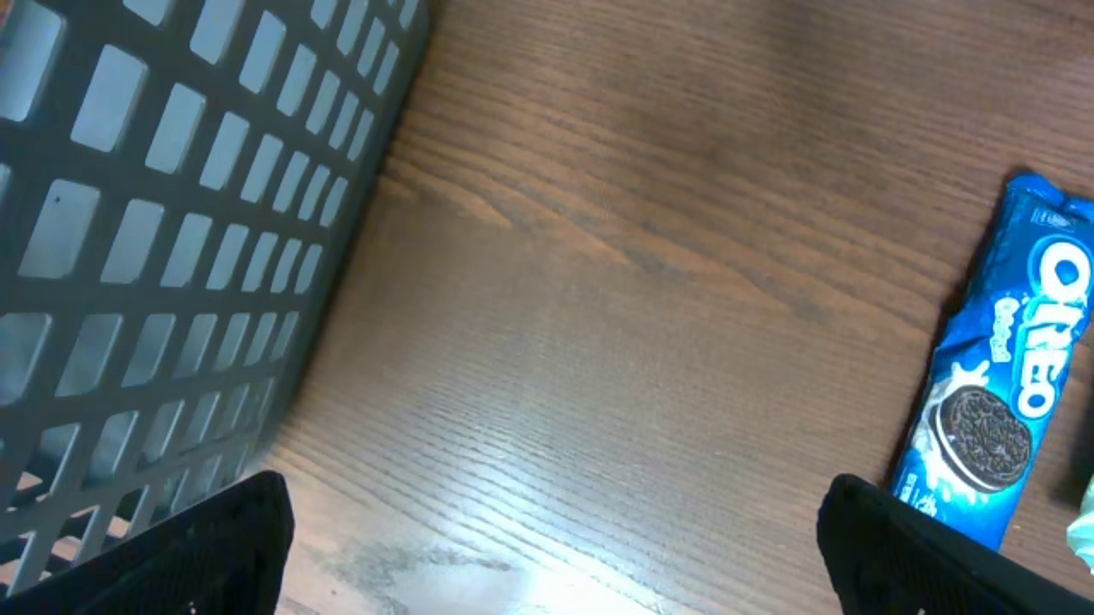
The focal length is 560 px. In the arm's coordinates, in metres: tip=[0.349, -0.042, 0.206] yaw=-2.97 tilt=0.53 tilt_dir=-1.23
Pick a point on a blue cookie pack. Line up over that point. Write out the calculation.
Blue cookie pack: pixel (1016, 327)
Where the gripper would land: (588, 394)
Gap right in the picture: about 0.201 m
Gap up in the picture: about 0.038 m
Picture right, in the arm's axes = (cos(yaw), sin(yaw)) = (cos(-2.97), sin(-2.97)) = (-0.985, -0.171)
Picture up, in the arm's axes = (-sin(yaw), cos(yaw)) = (0.171, -0.985)
Move = gap right * picture right + gap up * picture up = 0.201 * (-0.985, -0.171) + 0.038 * (0.171, -0.985) = (-0.191, -0.072) m
New position = tip + move = (0.349, -0.042) + (-0.191, -0.072) = (0.158, -0.114) m
Length of the move = sqrt((-0.191)^2 + (-0.072)^2) = 0.204 m
Lined up to begin with (within 0.02 m)? 0.204 >= 0.02, so no
